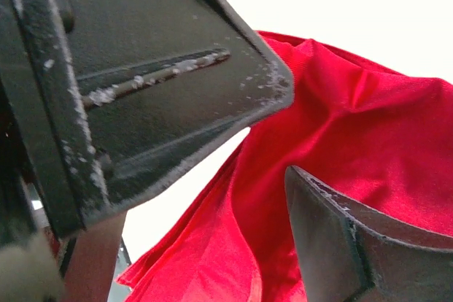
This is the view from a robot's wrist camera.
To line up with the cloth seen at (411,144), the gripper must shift right.
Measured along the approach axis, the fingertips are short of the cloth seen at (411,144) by 0.5 centimeters.
